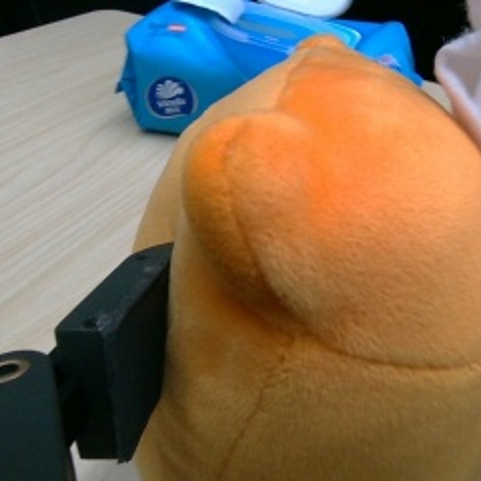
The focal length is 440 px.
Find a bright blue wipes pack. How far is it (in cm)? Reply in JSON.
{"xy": [195, 55], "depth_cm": 27.8}
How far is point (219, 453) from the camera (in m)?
0.070
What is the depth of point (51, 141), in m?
0.302
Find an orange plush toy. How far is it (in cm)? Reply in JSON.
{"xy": [339, 213], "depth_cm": 6.2}
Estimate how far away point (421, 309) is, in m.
0.064
